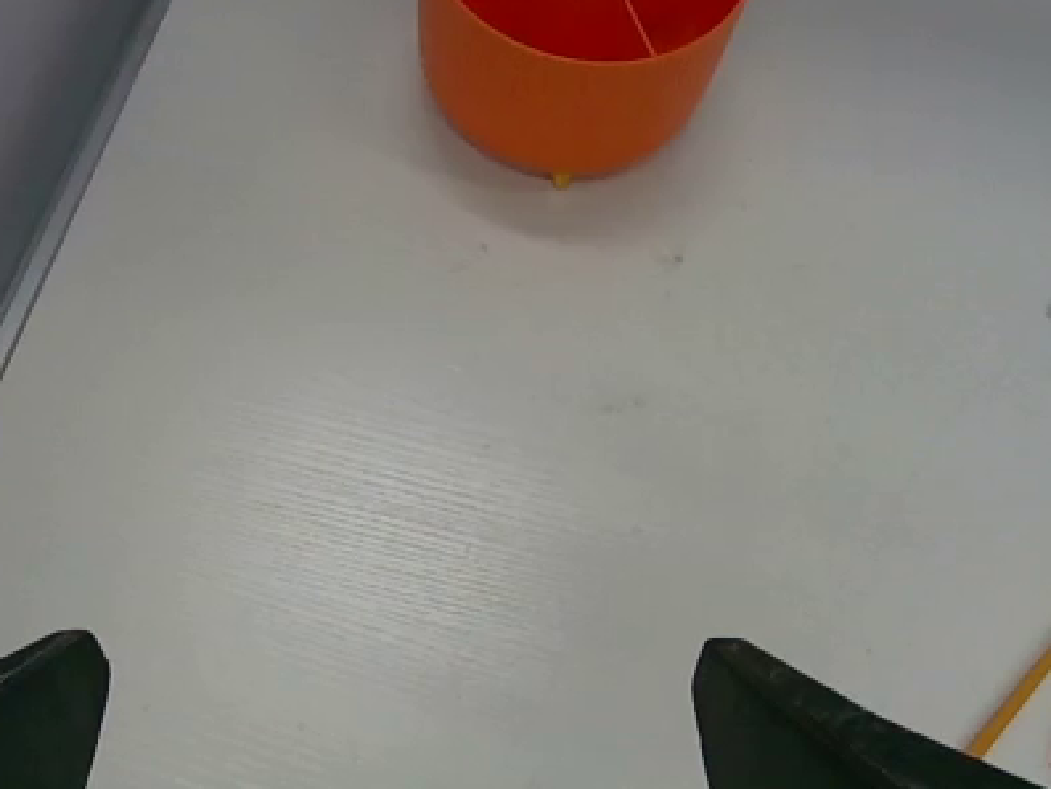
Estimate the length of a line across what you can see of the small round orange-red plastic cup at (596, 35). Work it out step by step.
True size ≈ 13.3 cm
Endpoints: (422, 35), (729, 35)
Size in pixels = 729 - 422 = 307 px
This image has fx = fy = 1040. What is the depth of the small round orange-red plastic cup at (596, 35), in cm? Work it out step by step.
Depth = focal length × true size / size in pixels = 1040 × 13.3 / 307 = 45.1 cm
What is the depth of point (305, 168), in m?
0.510
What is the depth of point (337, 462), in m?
0.462
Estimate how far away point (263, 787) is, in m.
0.416
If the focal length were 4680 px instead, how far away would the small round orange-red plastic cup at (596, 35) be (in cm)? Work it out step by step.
Depth = focal length × true size / size in pixels = 4680 × 13.3 / 307 = 202.7 cm
